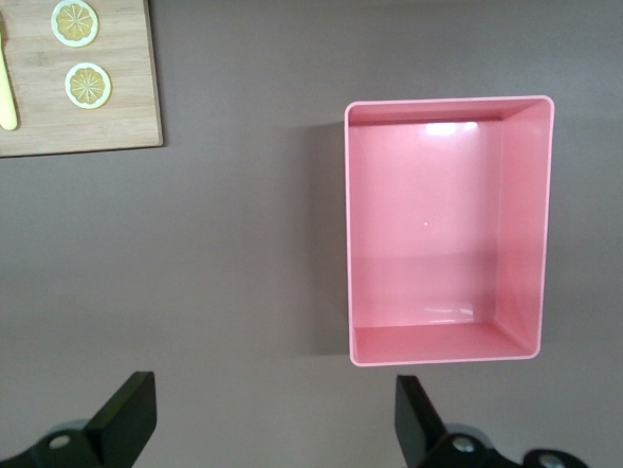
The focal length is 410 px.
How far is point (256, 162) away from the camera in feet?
1.868

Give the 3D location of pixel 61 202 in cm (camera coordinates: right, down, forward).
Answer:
(-35.4, -4.4, 57.1)

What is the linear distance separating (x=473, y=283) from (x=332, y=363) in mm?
241

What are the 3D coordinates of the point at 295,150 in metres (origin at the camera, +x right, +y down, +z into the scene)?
(-0.022, -0.115, 0.568)

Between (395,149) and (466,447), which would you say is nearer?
(466,447)

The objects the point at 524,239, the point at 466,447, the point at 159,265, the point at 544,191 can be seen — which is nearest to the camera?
the point at 466,447

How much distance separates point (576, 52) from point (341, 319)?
49.2 cm

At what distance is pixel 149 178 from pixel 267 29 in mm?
258

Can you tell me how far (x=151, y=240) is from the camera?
22.95 inches

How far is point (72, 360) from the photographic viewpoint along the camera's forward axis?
0.609 metres

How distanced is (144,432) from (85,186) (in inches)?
20.46

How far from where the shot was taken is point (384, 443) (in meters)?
0.644

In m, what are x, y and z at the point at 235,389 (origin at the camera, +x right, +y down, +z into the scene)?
(-0.117, 0.237, 0.623)

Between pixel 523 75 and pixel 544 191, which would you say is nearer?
pixel 544 191

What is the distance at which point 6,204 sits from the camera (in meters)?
0.570

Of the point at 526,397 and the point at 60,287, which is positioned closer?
the point at 60,287

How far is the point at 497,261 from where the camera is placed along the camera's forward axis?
0.601 metres

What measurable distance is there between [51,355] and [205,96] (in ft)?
1.471

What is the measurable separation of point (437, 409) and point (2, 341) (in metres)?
0.669

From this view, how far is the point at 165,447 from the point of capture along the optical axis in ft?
2.088

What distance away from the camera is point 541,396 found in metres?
0.636

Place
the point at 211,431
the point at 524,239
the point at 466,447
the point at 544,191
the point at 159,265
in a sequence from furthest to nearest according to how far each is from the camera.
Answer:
1. the point at 211,431
2. the point at 159,265
3. the point at 524,239
4. the point at 544,191
5. the point at 466,447

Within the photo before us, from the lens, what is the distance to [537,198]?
1.680ft
